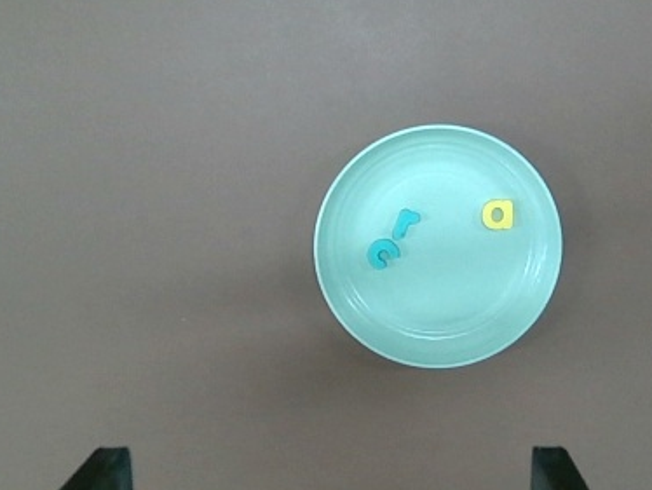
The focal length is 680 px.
the green plate seen at column 434, row 272 width: 19.7 cm
